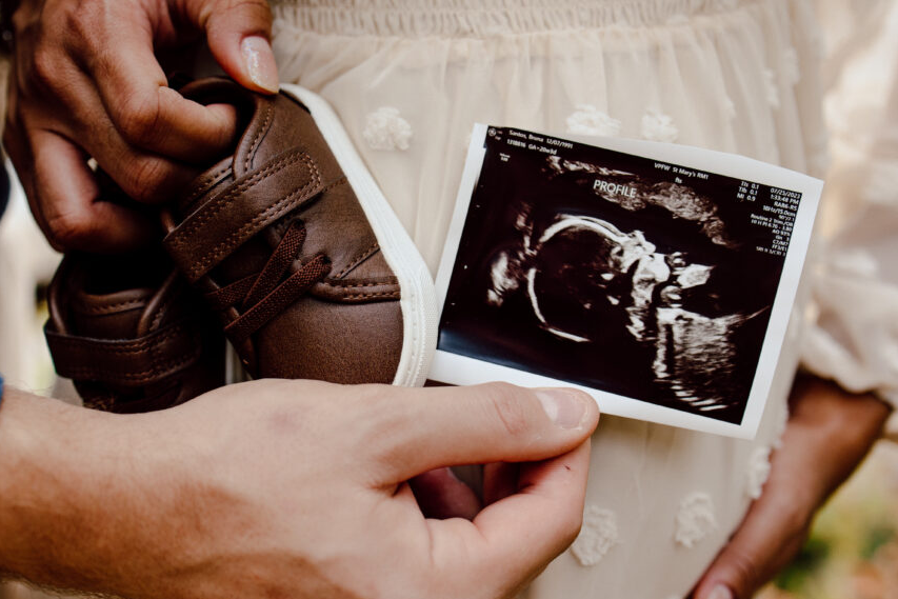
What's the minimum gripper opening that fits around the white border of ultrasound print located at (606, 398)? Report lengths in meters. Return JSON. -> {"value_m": 0.102}
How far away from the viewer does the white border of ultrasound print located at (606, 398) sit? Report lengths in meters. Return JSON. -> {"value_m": 0.226}
